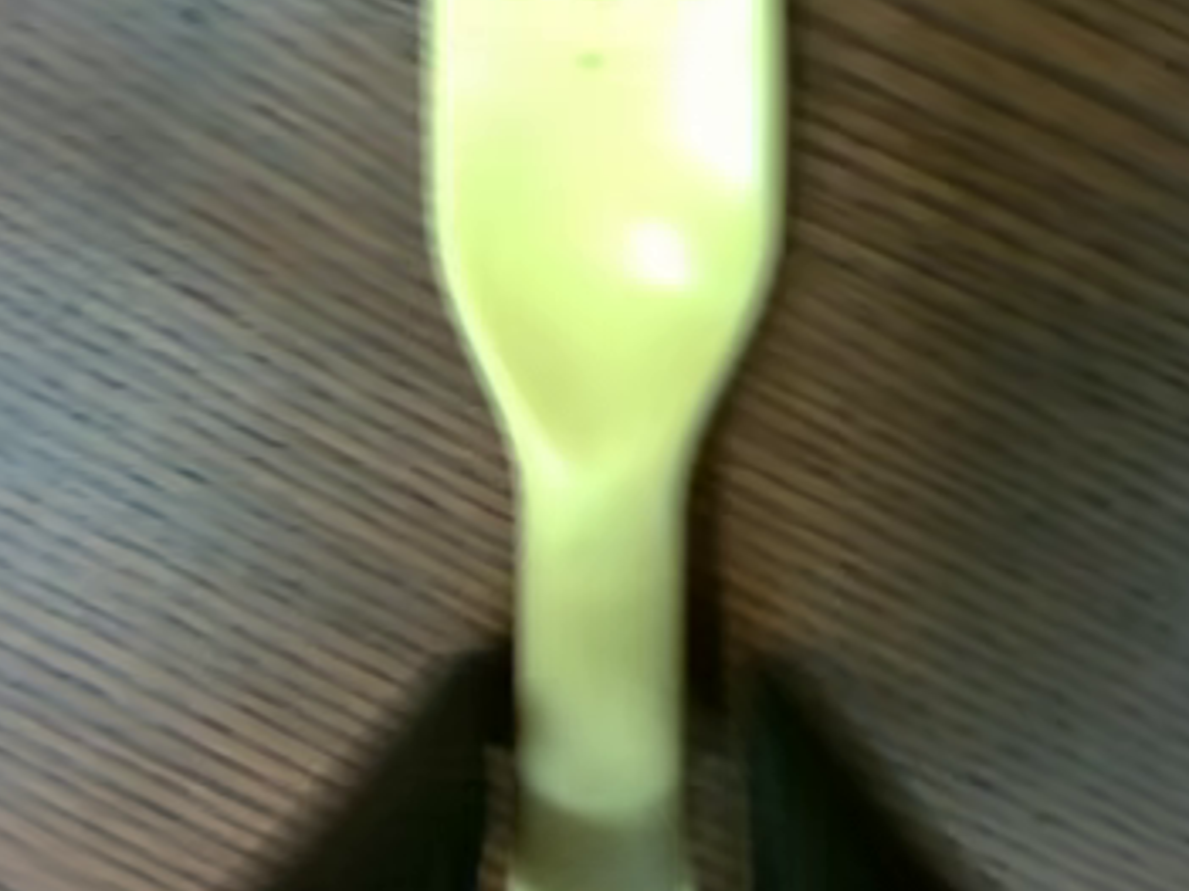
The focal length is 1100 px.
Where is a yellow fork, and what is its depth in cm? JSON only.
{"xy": [597, 177], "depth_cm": 8.2}
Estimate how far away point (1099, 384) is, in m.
0.091
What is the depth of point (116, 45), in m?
0.088
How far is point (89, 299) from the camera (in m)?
0.094
